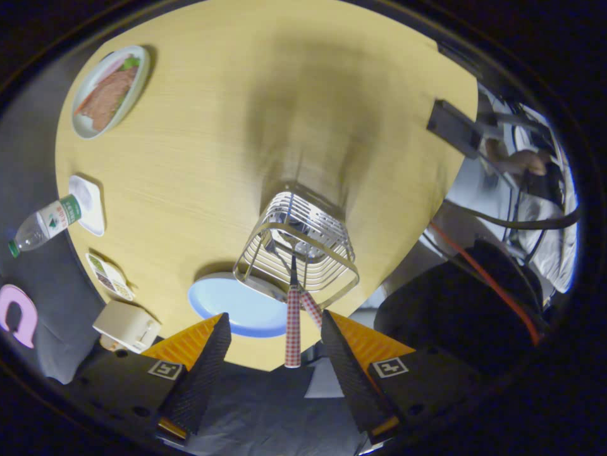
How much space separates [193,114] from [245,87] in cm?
7.4

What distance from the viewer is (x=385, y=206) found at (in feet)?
0.80

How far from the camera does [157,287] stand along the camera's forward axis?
1.197 feet

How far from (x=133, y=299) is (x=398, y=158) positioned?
71.1cm

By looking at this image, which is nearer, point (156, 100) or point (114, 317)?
point (156, 100)

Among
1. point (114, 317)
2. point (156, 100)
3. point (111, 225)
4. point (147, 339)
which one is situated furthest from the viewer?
point (147, 339)

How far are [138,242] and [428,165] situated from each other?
481 mm

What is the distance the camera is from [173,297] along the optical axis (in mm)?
379

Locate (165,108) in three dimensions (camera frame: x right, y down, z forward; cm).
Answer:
(-16.9, -18.0, 17.7)

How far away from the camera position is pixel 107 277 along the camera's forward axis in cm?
35.5

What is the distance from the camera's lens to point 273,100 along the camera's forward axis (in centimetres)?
18.2

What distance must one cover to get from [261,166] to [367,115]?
0.14 metres

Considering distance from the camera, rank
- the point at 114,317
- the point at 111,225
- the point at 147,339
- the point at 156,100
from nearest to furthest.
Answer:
1. the point at 156,100
2. the point at 111,225
3. the point at 114,317
4. the point at 147,339

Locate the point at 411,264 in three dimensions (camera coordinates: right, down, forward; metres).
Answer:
(0.261, 0.096, 0.445)

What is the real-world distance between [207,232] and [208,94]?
21.4 cm

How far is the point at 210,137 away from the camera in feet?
0.67

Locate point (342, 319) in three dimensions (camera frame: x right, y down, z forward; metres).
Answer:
(0.028, 0.070, 0.126)

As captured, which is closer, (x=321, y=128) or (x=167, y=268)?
(x=321, y=128)

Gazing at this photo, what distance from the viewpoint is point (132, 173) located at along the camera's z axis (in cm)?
22.6

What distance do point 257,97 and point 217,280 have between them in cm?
31.1

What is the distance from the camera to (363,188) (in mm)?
232

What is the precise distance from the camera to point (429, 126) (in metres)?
0.18
